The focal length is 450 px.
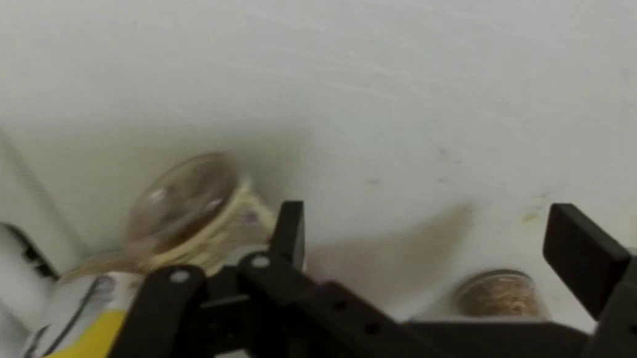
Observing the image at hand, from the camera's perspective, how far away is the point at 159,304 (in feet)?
0.329

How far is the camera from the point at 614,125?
167mm

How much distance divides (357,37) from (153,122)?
0.078 metres

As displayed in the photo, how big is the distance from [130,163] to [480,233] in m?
0.148

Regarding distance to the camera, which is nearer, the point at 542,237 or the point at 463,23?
the point at 463,23

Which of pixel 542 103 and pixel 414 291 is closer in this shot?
pixel 542 103

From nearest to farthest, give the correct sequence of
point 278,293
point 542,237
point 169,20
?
point 278,293, point 169,20, point 542,237

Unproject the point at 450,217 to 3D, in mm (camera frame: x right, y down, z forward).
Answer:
(57, 17, 192)

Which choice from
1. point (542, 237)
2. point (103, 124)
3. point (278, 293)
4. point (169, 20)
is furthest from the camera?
point (542, 237)

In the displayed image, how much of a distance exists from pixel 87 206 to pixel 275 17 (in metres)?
0.109

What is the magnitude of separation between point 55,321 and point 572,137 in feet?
0.682

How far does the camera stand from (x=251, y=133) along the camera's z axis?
0.547 feet

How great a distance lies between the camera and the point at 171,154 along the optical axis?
0.171m

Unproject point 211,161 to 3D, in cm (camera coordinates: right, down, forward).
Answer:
(-4.0, -0.7, 17.3)

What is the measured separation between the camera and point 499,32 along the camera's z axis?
14.6 cm

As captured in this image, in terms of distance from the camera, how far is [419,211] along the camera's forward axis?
18.9 centimetres

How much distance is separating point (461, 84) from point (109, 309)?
153 mm

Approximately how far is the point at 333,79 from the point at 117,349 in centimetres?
10.4

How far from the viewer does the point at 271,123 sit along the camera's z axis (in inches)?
6.47

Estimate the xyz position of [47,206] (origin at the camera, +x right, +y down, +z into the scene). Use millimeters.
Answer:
(-108, 11, 185)

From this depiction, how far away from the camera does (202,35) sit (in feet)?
0.479

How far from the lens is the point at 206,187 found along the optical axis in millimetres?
169

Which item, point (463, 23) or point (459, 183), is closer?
point (463, 23)
